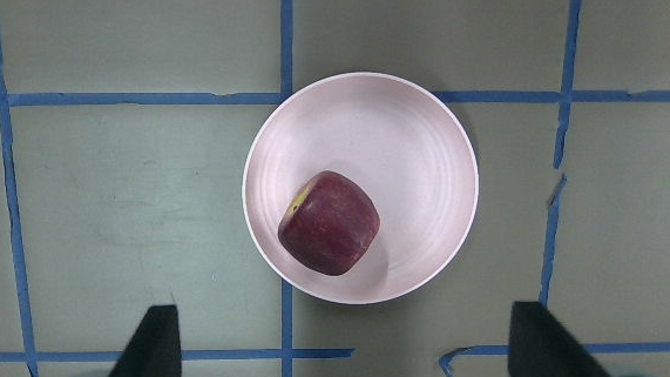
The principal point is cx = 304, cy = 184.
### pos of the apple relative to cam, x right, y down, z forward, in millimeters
(19, 30, 407)

